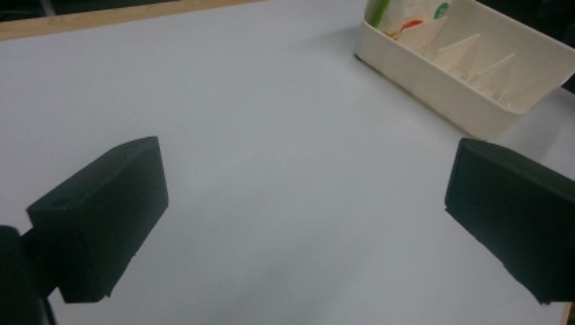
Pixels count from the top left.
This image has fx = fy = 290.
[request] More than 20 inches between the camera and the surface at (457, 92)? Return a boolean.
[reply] false
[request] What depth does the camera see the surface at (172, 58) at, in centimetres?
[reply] 32.6
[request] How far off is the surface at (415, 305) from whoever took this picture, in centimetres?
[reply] 20.0
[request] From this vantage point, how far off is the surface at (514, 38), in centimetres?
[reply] 37.2
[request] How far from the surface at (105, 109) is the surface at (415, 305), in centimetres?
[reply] 29.3
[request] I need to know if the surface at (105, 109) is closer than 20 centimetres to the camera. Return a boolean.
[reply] false
